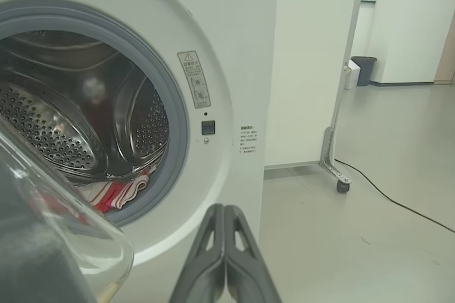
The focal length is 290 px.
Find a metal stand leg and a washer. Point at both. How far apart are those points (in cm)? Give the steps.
Metal stand leg: at (343, 183), depth ≈ 116.7 cm
Washer: at (166, 4), depth ≈ 35.0 cm
Offset in the image plane ≈ 60.5 cm
Depth offset = 116.7 - 35.0 = 81.7 cm
Distance = sqrt(offset in the image plane^2 + depth offset^2) = sqrt(60.5^2 + 81.7^2) = 101.7 cm
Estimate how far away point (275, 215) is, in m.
1.040
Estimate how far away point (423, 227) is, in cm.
98.5
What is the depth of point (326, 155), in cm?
127.0
